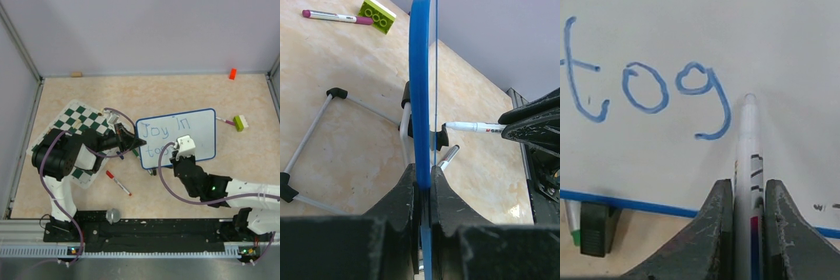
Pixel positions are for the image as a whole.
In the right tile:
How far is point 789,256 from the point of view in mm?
84

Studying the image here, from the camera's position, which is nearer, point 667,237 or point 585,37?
point 585,37

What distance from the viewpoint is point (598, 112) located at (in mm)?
224

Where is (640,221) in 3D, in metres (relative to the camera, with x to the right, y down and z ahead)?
(-0.033, 0.046, 0.268)

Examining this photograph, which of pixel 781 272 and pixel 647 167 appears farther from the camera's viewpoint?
pixel 647 167

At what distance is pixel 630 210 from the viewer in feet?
0.890

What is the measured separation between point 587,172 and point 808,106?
118 millimetres

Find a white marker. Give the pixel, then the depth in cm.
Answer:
(746,151), 15.8 cm

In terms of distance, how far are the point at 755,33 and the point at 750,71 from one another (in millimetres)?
17

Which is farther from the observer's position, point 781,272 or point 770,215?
point 770,215

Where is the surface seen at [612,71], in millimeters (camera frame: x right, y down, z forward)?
(-38, -31, 211)

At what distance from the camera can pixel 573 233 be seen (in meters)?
0.259

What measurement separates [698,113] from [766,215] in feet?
0.363

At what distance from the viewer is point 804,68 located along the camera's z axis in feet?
0.625

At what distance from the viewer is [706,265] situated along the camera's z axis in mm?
80

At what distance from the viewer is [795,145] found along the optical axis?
0.212m

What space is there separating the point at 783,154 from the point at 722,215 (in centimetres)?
11.4

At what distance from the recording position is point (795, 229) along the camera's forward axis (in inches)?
3.86

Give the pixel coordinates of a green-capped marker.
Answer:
(573, 216)
